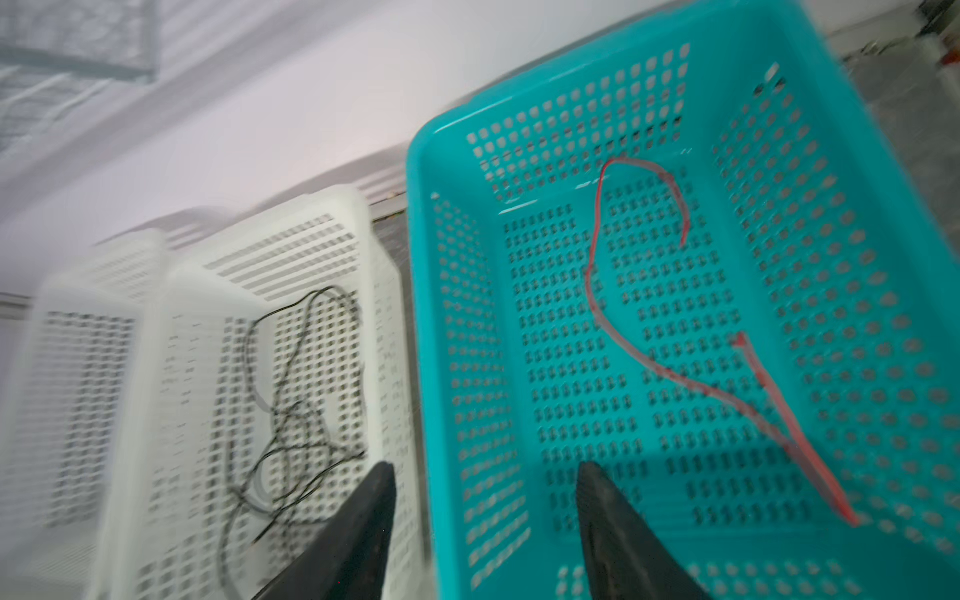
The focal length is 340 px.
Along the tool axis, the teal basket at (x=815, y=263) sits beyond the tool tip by 0.12 metres.
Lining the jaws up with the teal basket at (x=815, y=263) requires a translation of 0.20 metres to the right and 0.01 metres up.
